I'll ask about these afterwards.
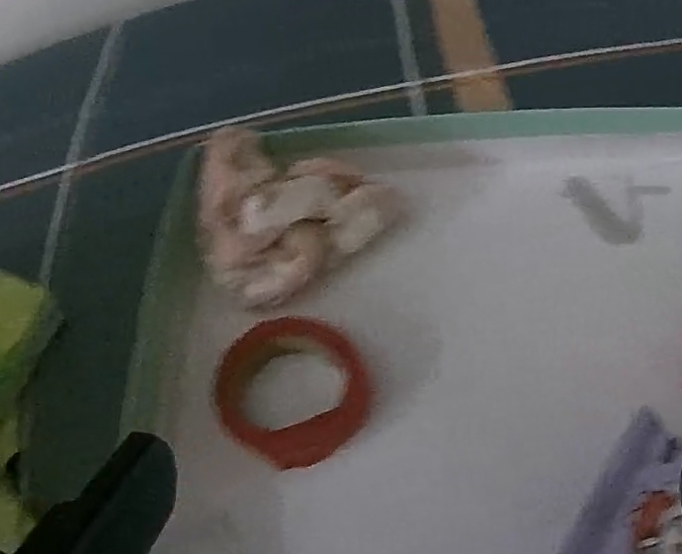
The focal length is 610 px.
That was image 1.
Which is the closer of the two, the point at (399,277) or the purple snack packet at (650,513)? The purple snack packet at (650,513)
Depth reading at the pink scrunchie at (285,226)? Approx. 22.6 cm
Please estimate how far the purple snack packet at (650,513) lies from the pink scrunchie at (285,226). Approx. 16.0 cm
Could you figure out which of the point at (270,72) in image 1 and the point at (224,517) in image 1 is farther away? The point at (270,72) in image 1
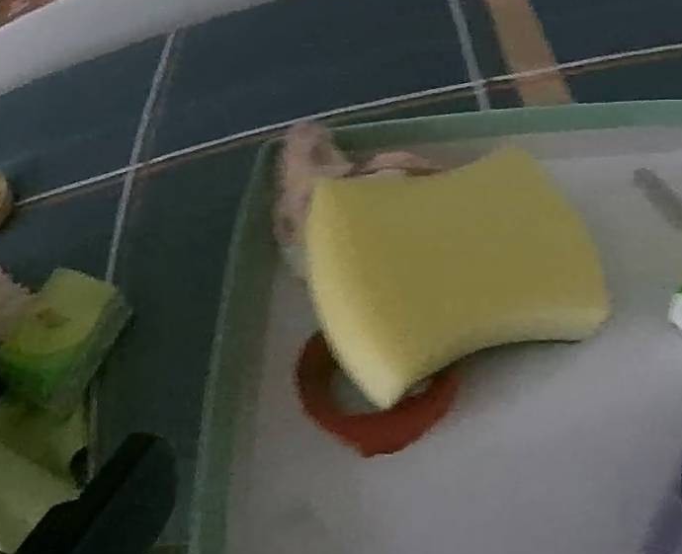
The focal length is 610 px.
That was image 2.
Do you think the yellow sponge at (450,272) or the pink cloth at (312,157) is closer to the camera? The yellow sponge
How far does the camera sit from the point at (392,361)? Approx. 17.7 cm
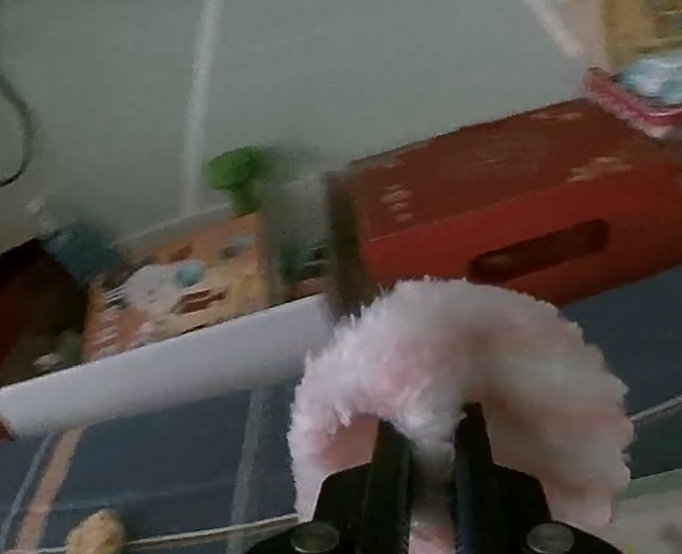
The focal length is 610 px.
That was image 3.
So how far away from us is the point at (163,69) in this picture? Approx. 73.0 cm
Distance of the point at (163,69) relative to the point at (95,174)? Approx. 17.7 cm
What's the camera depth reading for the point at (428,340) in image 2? Approx. 18.0 cm
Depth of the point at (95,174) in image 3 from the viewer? Approx. 79.2 cm
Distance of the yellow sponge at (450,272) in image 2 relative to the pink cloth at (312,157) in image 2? Approx. 7.5 cm
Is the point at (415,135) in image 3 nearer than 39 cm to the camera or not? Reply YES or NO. NO
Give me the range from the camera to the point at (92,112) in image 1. Approx. 35.0 cm
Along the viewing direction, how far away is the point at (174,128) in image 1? Approx. 32.4 cm
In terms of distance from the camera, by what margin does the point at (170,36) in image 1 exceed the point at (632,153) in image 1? Approx. 13.0 cm
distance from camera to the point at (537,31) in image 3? Approx. 71.4 cm
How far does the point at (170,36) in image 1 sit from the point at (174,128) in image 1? Approx. 10.1 cm
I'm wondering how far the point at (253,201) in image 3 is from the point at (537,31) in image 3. Approx. 43.0 cm
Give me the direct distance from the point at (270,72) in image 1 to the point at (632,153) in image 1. Approx. 20.2 cm
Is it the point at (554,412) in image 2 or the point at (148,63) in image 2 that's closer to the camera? The point at (554,412) in image 2
